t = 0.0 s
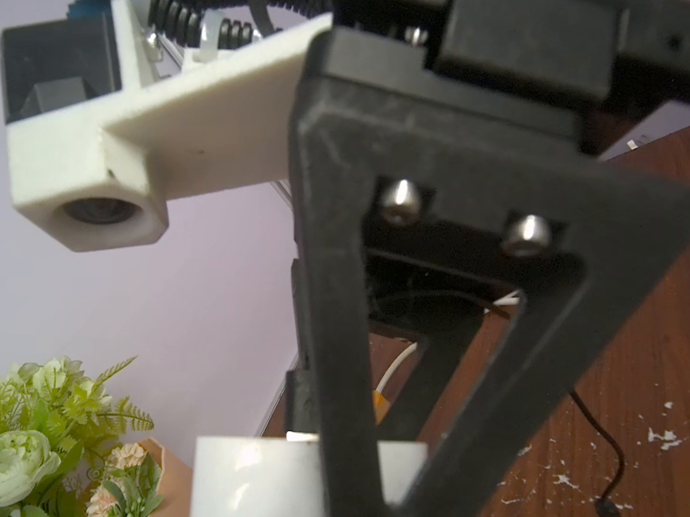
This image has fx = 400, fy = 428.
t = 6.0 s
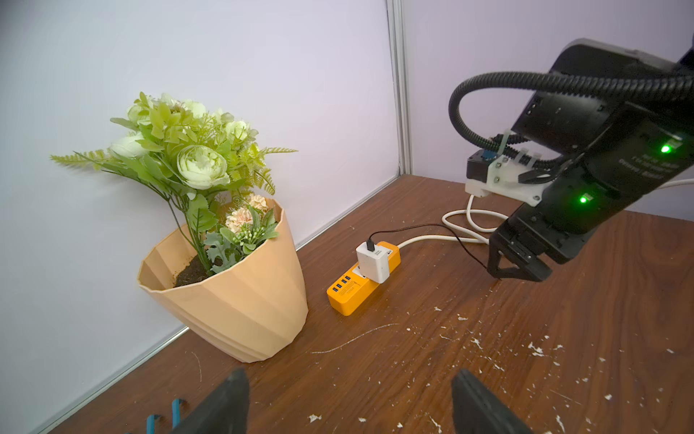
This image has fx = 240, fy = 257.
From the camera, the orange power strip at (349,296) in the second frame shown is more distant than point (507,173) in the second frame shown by 12.4 centimetres.
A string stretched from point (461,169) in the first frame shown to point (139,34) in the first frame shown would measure 8.6 centimetres.
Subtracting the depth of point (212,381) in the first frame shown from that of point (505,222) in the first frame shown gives -50.0 centimetres.
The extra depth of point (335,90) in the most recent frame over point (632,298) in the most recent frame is 23.6 centimetres.
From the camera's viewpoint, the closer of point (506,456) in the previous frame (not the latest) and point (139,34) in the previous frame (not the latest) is point (506,456) in the previous frame (not the latest).
